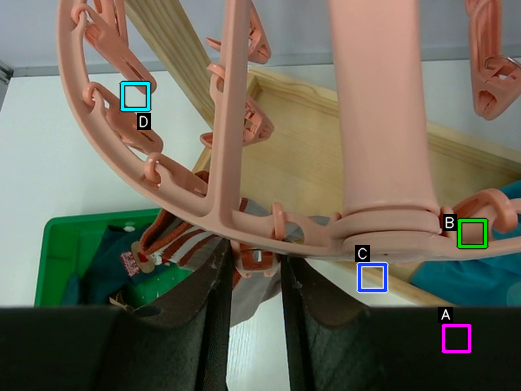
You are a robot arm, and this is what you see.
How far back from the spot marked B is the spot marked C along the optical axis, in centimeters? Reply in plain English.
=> Measured from the camera, the spot marked C sits behind the spot marked B by 33.7 centimeters.
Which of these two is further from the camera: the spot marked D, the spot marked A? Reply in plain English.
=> Between the spot marked D and the spot marked A, the greater distance from the camera belongs to the spot marked D.
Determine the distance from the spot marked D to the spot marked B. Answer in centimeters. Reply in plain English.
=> The vector from the spot marked D to the spot marked B has a length of 66.0 centimeters.
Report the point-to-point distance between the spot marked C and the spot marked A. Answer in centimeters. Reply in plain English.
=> A straight line from the spot marked C to the spot marked A would be 44.9 centimeters long.
